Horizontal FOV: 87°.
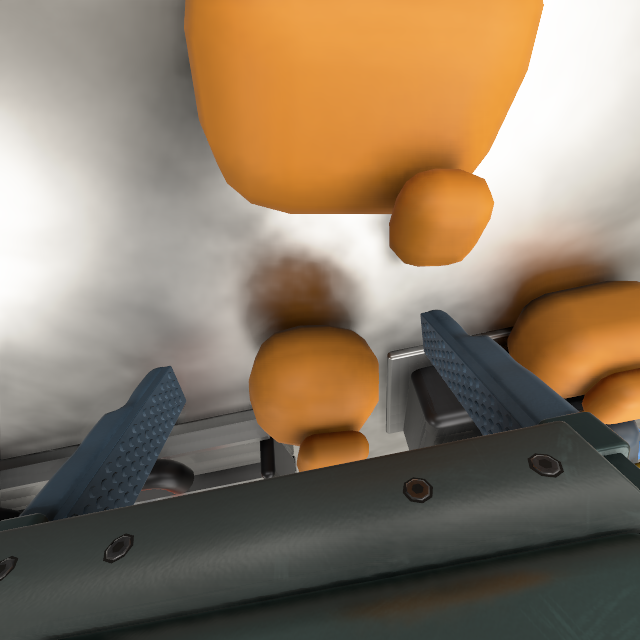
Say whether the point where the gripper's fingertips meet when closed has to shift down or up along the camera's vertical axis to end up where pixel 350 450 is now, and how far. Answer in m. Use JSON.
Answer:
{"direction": "down", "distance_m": 0.039}

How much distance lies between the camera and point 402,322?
0.625ft

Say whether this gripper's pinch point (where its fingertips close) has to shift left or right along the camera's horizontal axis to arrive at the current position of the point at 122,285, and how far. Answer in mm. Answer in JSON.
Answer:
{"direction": "left", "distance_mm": 73}

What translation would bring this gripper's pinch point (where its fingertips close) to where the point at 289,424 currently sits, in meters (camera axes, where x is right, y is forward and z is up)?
(-0.004, -0.003, -0.029)

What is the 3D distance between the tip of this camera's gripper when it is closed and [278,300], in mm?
30

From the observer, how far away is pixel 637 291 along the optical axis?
167mm

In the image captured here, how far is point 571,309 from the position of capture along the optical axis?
16.6cm

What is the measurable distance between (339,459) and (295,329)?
2.42 inches

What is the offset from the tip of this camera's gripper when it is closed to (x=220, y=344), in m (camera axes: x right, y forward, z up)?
(-0.044, 0.030, 0.004)

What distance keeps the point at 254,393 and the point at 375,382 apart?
5.6 centimetres

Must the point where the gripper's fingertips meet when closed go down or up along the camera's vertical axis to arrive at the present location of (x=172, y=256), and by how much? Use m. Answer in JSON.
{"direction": "up", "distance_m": 0.042}

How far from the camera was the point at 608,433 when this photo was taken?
2.76 inches

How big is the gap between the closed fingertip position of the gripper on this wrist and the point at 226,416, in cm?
12.1

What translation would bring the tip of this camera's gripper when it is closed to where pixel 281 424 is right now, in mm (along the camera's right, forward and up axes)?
(-8, -2, -29)

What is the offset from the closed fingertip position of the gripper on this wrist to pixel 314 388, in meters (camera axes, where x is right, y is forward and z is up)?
(0.007, -0.009, -0.012)

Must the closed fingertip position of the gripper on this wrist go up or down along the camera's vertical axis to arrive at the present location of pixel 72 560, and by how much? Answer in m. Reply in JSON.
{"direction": "down", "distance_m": 0.023}

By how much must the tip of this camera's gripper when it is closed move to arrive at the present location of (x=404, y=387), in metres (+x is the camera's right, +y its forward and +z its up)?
(0.070, 0.091, -0.031)

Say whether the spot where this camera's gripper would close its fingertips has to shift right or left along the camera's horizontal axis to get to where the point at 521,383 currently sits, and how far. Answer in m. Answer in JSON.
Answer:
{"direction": "right", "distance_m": 0.064}

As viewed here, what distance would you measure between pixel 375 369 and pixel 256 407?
5.8cm

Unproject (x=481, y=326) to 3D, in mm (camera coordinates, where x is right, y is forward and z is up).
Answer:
(98, 206, -4)
